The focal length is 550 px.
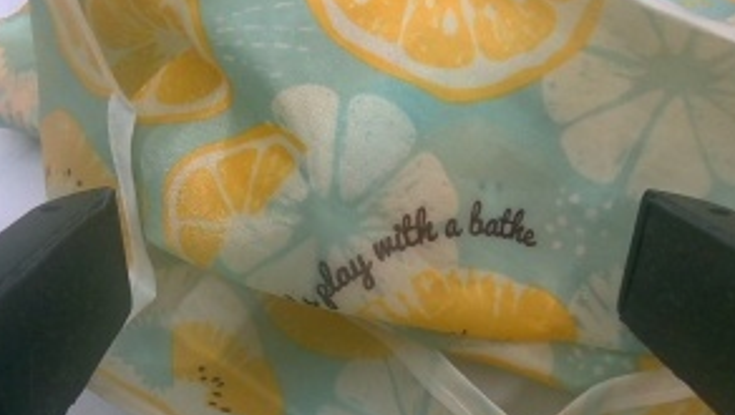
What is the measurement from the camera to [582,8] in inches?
3.60

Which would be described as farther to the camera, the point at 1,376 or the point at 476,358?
the point at 476,358

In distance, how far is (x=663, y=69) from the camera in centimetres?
9.2

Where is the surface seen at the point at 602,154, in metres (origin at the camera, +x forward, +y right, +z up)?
(0.094, 0.039, 0.009)

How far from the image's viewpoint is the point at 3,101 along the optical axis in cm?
13.3

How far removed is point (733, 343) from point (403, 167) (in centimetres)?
4.9

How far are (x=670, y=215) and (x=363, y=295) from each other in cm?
4.5

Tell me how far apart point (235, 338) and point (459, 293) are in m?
0.051

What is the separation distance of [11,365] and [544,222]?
7.9cm

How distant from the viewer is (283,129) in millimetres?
90

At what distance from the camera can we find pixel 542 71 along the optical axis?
0.302 ft

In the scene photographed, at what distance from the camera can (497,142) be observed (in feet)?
0.295

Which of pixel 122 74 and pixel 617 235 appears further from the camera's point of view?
pixel 122 74

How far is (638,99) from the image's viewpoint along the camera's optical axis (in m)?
0.093

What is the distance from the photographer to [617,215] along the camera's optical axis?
0.089m

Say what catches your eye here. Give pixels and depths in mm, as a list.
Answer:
- fabric (396, 240): 87 mm

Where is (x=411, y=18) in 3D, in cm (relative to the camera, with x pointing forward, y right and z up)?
(9.0, 0.7, 3.0)

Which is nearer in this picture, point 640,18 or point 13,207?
point 640,18
